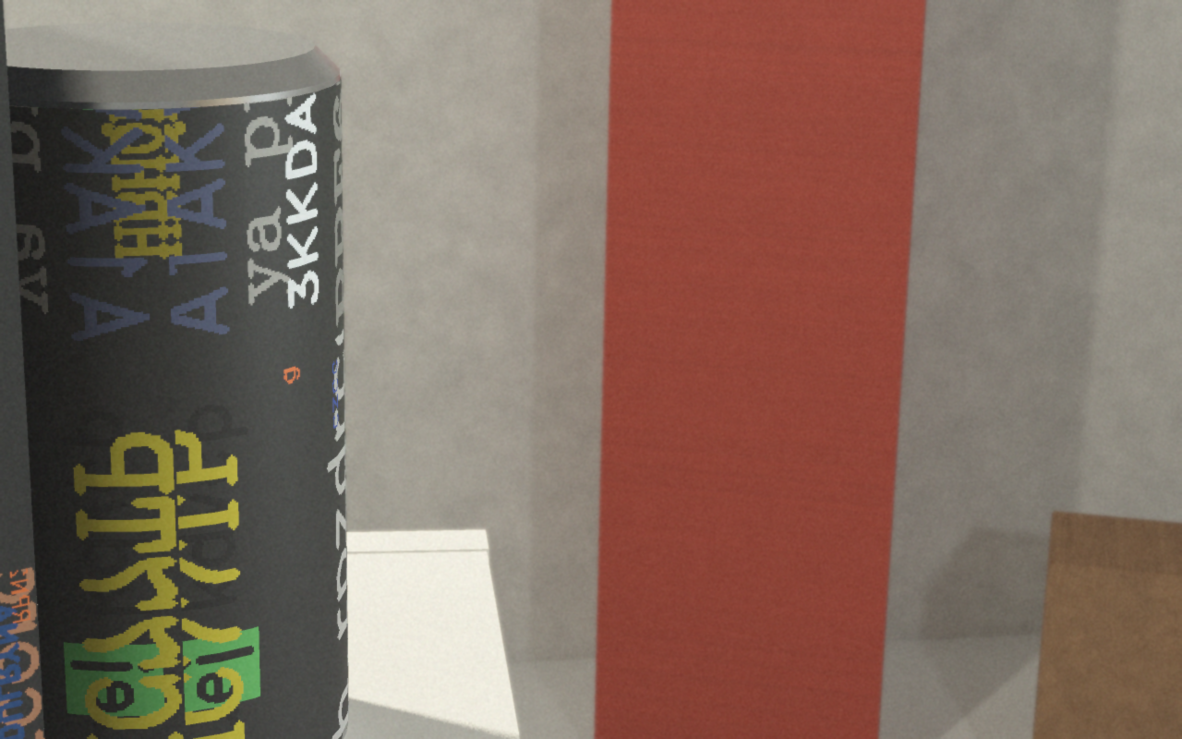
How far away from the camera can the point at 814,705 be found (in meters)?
3.120

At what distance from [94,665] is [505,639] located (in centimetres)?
325.1

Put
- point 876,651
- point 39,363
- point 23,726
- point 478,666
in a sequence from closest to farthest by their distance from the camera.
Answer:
point 23,726 < point 39,363 < point 478,666 < point 876,651

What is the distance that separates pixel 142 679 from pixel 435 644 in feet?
0.306

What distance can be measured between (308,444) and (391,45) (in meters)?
2.961

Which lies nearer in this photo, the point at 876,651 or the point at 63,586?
the point at 63,586

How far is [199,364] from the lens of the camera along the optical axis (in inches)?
12.45

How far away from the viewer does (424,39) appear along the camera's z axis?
10.649 feet

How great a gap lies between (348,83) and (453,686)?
2916 millimetres

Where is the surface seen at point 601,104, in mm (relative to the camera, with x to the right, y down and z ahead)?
(17, -419, 3325)

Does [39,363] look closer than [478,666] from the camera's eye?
Yes

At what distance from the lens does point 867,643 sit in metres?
3.075

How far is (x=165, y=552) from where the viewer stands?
0.322 meters

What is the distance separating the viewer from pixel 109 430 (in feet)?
1.035

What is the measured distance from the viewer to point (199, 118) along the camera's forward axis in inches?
12.06

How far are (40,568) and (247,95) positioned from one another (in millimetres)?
80

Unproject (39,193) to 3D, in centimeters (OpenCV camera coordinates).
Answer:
(-8.0, -2.6, 30.6)

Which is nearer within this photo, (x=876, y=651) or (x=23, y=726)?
(x=23, y=726)

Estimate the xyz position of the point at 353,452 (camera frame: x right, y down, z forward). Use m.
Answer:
(-0.386, 0.134, 3.410)

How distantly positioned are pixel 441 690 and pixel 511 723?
19mm

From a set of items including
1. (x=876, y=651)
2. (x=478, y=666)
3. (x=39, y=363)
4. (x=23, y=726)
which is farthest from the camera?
(x=876, y=651)

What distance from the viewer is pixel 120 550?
32.1 centimetres

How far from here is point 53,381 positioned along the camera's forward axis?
0.314m
